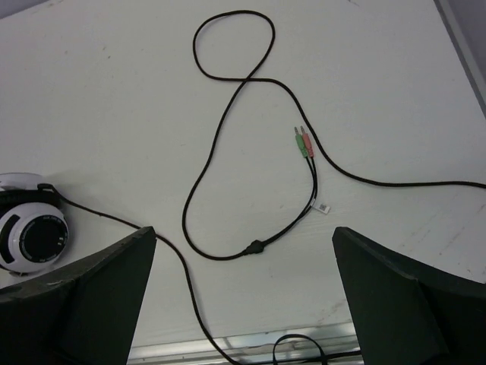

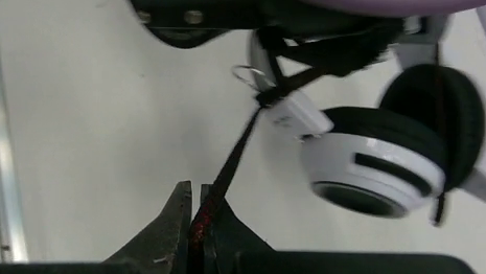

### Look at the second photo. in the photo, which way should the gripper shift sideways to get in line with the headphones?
Right

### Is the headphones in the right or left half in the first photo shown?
Left

